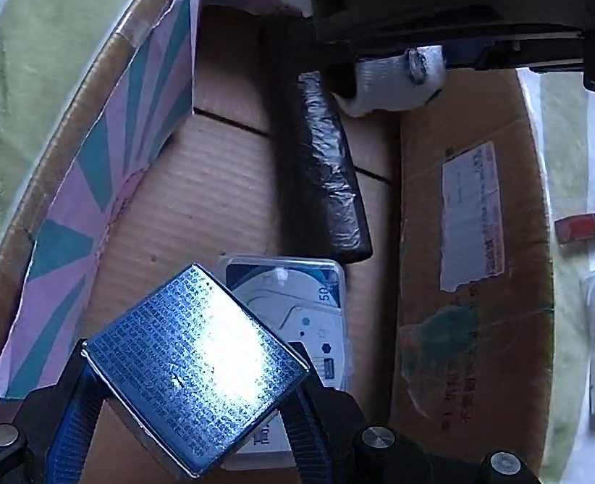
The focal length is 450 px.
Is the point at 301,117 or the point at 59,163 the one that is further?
the point at 301,117

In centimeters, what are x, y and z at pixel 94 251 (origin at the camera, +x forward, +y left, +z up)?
(15.5, 7.5, -0.3)

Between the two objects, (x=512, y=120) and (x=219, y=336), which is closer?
(x=219, y=336)

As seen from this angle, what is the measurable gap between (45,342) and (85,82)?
77 millimetres

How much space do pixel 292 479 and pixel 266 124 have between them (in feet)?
0.59

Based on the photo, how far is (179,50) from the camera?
0.16m

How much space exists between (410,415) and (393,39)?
0.16 meters

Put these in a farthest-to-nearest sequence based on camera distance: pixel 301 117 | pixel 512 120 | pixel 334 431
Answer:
pixel 301 117 > pixel 512 120 > pixel 334 431

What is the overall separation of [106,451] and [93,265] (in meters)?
0.08

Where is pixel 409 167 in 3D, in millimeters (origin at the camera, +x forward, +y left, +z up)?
(249, -65, 42)

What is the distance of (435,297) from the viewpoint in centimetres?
20.0

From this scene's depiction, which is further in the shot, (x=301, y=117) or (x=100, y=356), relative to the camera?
(x=301, y=117)

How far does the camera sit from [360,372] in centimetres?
21.7

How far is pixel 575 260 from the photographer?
0.33 metres

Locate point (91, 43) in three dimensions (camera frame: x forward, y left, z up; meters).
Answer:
(0.212, 0.109, 0.112)

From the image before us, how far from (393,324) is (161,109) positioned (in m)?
0.16

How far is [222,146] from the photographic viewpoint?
0.23 m

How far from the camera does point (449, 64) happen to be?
148mm

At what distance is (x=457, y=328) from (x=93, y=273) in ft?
0.50

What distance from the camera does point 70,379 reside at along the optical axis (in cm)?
9.0

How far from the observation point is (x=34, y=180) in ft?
0.30

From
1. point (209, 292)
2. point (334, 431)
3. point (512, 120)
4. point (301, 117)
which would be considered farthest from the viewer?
point (301, 117)

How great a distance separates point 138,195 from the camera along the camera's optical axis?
0.662ft
